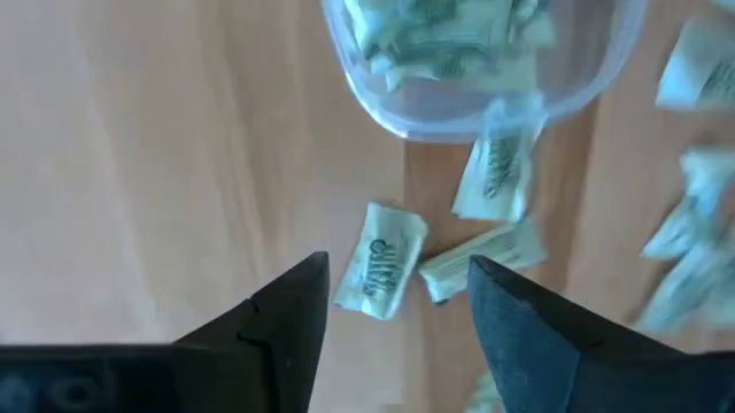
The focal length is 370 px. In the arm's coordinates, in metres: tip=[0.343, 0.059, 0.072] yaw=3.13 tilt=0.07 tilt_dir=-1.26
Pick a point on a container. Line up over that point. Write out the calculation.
Container: at (432, 110)
Where the gripper would land: (395, 207)
Gap right in the picture: about 0.015 m
Gap up in the picture: about 0.045 m
Picture right, in the arm's axes = (cos(yaw), sin(yaw)) = (cos(3.13), sin(3.13)) = (-1.000, 0.012)
Picture up, in the arm's axes = (-sin(yaw), cos(yaw)) = (-0.012, -1.000)
Move = gap right * picture right + gap up * picture up = 0.015 * (-1.000, 0.012) + 0.045 * (-0.012, -1.000) = (-0.016, -0.045) m
Goal = tip + move = (0.343, 0.059) + (-0.016, -0.045) = (0.327, 0.014) m
Length of the move = sqrt((-0.016)^2 + (-0.045)^2) = 0.048 m
Lined up before moving (within 0.02 m)? 0.048 >= 0.02, so no
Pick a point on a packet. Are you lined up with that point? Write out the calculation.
Packet: at (371, 290)
Where the gripper would land: (395, 207)
Gap right in the picture: about -0.011 m
Gap up in the picture: about -0.044 m
Picture right, in the arm's axes = (cos(yaw), sin(yaw)) = (cos(3.13), sin(3.13)) = (-1.000, 0.012)
Picture up, in the arm's axes = (-sin(yaw), cos(yaw)) = (-0.012, -1.000)
Move = gap right * picture right + gap up * picture up = -0.011 * (-1.000, 0.012) + (-0.044) * (-0.012, -1.000) = (0.012, 0.044) m
Goal = tip + move = (0.343, 0.059) + (0.012, 0.044) = (0.355, 0.103) m
Length of the move = sqrt(0.012^2 + 0.044^2) = 0.046 m
Lined up (within 0.02 m)? 0.046 >= 0.02, so no
